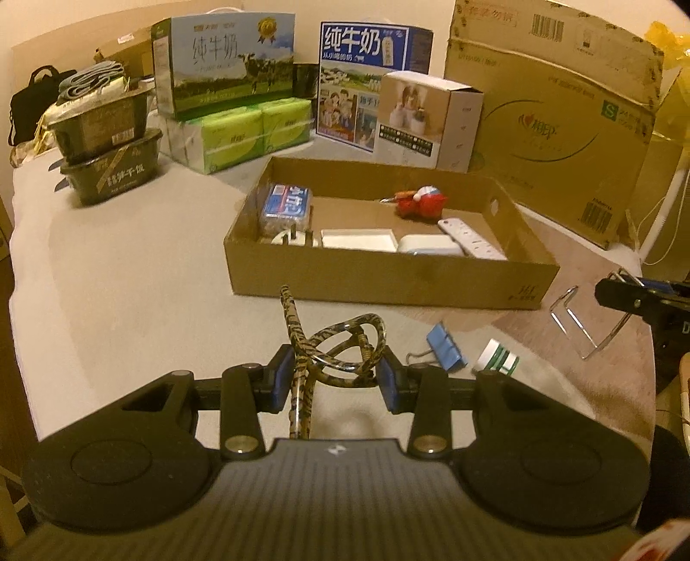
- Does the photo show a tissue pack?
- Yes
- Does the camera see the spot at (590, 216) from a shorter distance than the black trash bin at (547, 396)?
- I can't answer that: there isn't a black trash bin in the photo.
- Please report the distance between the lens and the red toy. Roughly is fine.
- 42 cm
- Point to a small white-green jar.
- (495, 358)
